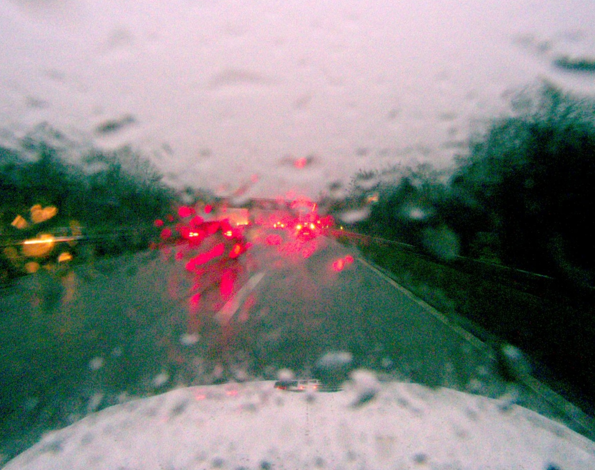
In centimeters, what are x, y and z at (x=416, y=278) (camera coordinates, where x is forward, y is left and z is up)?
(1042, -292, -105)

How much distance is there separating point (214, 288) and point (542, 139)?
15.9 m

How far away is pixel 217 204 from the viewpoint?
15.1 m

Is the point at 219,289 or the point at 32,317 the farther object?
the point at 219,289

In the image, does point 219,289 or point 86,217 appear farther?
point 86,217

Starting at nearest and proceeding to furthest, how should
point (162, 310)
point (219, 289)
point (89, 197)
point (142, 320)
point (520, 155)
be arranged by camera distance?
1. point (142, 320)
2. point (162, 310)
3. point (219, 289)
4. point (520, 155)
5. point (89, 197)

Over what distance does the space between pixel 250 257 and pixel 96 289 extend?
1117 cm

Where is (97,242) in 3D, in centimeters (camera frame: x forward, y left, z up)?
(2151, 1007, -37)

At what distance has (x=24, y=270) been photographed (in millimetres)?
13774

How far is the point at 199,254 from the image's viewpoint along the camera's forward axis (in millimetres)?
15092

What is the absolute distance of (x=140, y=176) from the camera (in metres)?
22.8

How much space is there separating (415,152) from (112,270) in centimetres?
1679

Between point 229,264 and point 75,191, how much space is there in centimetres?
1164

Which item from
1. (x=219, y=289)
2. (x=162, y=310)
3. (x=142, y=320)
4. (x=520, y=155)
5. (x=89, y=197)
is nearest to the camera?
(x=142, y=320)

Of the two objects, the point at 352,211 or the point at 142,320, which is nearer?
the point at 142,320

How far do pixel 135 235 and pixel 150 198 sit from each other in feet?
6.92

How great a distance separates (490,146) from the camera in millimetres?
28229

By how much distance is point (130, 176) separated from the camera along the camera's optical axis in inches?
891

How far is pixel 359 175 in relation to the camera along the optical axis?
2190 cm

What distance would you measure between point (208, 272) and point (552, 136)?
53.6 feet

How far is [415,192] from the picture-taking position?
69.9ft

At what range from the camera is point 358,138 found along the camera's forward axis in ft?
70.3

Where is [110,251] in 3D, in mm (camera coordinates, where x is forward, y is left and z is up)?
(22412, 9795, -848)
